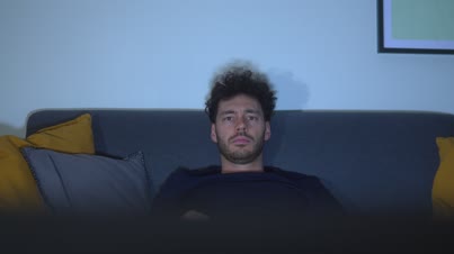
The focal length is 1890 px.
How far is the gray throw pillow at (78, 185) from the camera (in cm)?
493.7
